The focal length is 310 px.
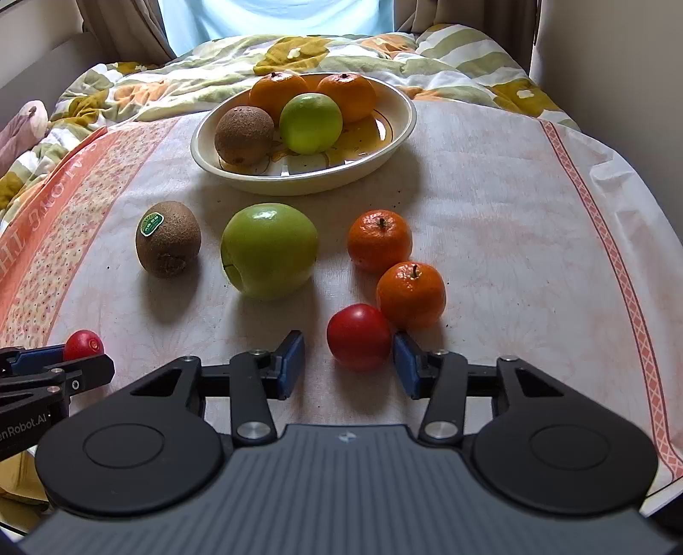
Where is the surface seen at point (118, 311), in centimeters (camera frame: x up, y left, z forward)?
(-3.5, 16.3, 18.5)

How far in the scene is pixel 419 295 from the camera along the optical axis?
5.84 inches

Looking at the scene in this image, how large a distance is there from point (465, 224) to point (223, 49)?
4.075ft

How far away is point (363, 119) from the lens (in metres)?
0.290

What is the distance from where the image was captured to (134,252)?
21.7 centimetres

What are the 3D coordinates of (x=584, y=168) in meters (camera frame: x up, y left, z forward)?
(0.098, -0.249, 0.252)

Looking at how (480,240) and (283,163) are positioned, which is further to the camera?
(283,163)

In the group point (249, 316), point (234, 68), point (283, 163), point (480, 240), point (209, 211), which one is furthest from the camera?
point (234, 68)

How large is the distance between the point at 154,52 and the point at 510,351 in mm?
1807

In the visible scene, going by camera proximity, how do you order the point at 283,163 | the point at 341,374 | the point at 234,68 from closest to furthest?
the point at 341,374 < the point at 283,163 < the point at 234,68

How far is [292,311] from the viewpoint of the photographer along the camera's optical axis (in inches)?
7.17

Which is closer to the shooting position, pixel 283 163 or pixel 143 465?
pixel 143 465

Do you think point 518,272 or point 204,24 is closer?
point 518,272

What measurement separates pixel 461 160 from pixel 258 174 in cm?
17.5

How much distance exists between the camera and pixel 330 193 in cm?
23.9

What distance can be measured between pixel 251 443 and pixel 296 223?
12.5cm

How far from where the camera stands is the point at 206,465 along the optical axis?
0.042 metres

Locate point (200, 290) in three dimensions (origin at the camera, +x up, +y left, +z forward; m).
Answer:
(-0.019, 0.095, 0.193)

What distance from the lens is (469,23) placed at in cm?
90.2

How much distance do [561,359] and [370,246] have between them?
0.441 ft

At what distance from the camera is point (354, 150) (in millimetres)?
261

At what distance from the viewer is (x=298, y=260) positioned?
0.162 meters

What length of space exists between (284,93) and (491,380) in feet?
0.932
